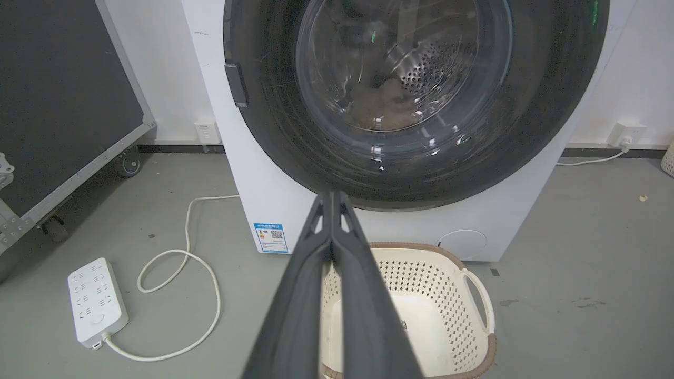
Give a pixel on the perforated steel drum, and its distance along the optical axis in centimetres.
(432, 69), 40 centimeters

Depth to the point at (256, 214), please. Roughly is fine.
59 centimeters

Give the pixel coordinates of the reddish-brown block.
can't see any reddish-brown block

